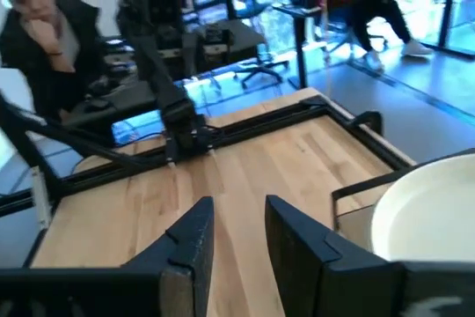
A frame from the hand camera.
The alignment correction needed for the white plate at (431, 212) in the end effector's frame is 6.9 inches right and 2.8 inches down.
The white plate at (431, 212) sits 8.7 inches from the gripper's fingertips.
